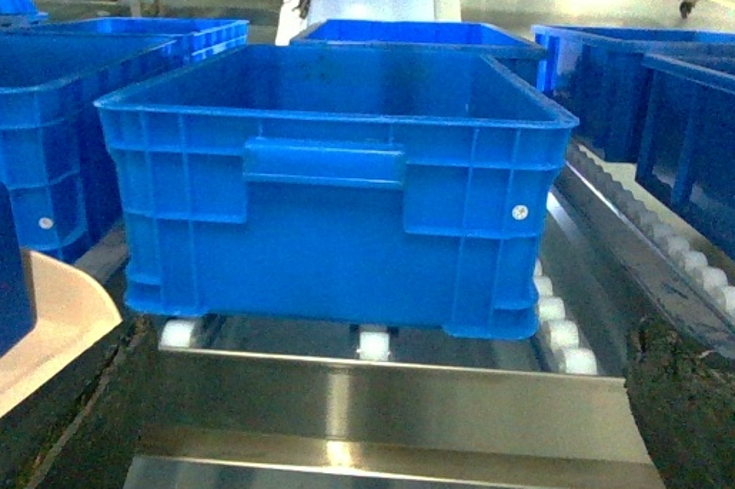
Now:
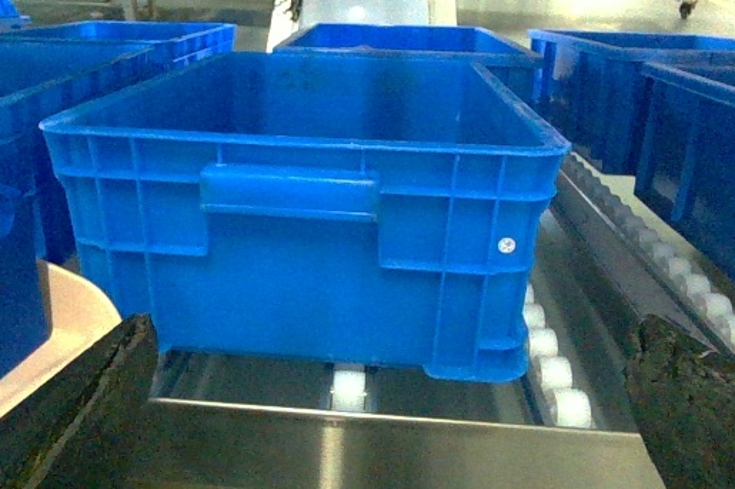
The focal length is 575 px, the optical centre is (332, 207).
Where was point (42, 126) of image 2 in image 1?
[97, 104]
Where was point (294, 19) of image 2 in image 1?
[303, 16]
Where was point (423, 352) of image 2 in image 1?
[442, 312]
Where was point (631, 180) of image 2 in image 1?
[632, 167]
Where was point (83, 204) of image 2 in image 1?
[132, 176]
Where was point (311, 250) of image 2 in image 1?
[342, 217]
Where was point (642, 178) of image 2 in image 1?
[643, 165]
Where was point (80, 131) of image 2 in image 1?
[134, 108]
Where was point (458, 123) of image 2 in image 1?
[467, 110]
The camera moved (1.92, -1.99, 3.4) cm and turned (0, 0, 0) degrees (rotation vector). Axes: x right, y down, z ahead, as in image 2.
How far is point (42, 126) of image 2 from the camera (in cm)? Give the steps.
In image 1: (97, 104)
Lens distortion: small
Corrected for the turn = (97, 104) rotated by (0, 0, 0) degrees = (97, 104)
Parallax in x = 97 - 42 = 55 px
Pixels from centre = 97 - 332 = -235 px
Depth = (focal length · move right - pixels from centre · move ahead) / parallax = (575 · 1.92 - (-235) · 3.4) / 55 = (1104 - (-799)) / 55 = 1903 / 55 = 34.6 cm
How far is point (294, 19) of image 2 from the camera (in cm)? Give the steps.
In image 1: (303, 16)
Lens distortion: small
Corrected for the turn = (303, 16) rotated by (0, 0, 0) degrees = (303, 16)
Parallax in x = 303 - 294 = 9 px, too small to triangulate
Estimated depth ≈ 146.4 cm
